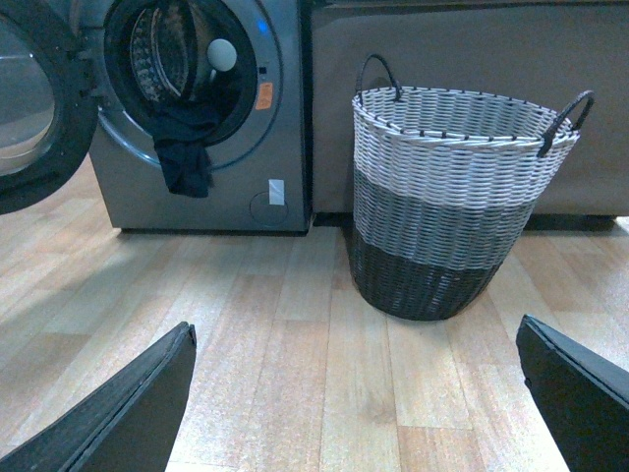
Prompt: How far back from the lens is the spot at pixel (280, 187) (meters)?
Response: 1.072 m.

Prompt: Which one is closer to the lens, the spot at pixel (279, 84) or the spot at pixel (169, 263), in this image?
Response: The spot at pixel (279, 84).

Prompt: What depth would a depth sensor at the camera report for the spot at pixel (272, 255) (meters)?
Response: 1.127 m.

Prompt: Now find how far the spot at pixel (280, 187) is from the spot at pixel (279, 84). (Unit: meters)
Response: 0.268 m.

